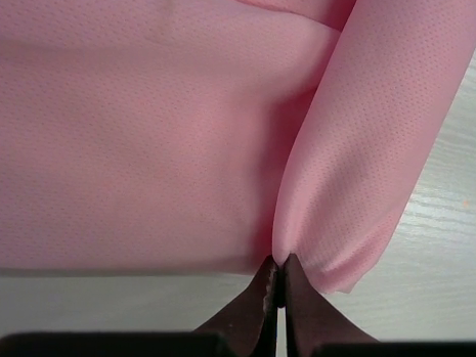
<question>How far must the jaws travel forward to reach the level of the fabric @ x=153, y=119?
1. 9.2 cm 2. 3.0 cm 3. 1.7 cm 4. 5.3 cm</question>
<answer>3. 1.7 cm</answer>
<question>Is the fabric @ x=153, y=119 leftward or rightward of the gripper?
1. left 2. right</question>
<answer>1. left</answer>
